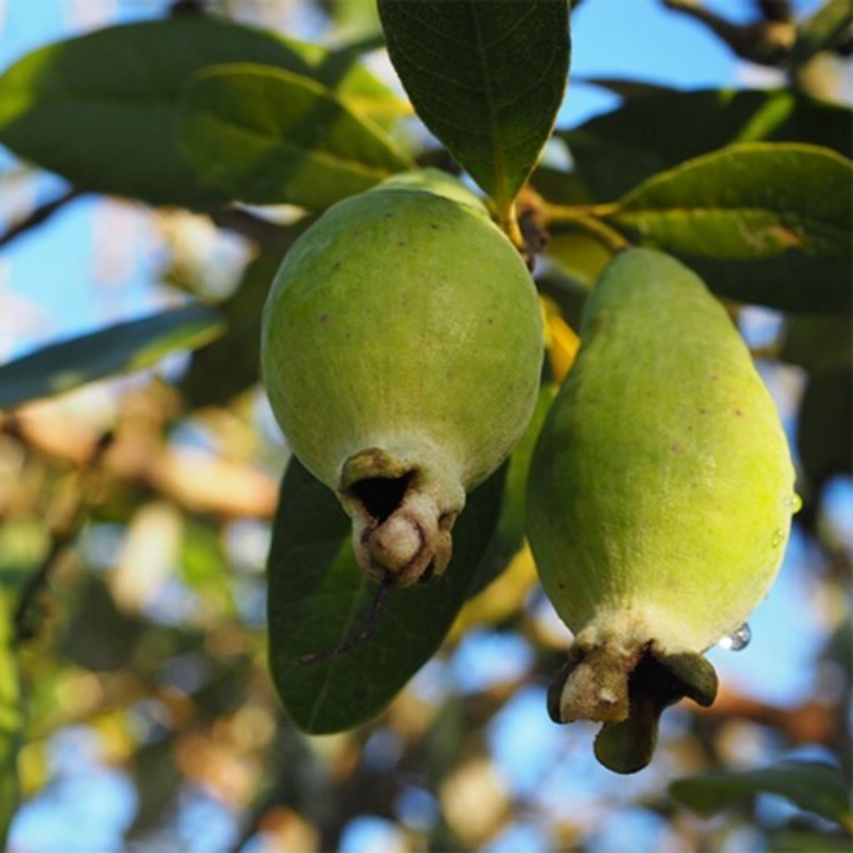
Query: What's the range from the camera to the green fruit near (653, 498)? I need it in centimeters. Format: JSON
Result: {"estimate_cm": 27.3}
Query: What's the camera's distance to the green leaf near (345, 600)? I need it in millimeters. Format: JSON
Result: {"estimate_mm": 340}
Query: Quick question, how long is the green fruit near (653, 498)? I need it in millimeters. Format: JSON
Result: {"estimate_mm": 60}
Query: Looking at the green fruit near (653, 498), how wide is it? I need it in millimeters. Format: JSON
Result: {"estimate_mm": 31}
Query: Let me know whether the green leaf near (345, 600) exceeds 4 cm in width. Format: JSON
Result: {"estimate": false}
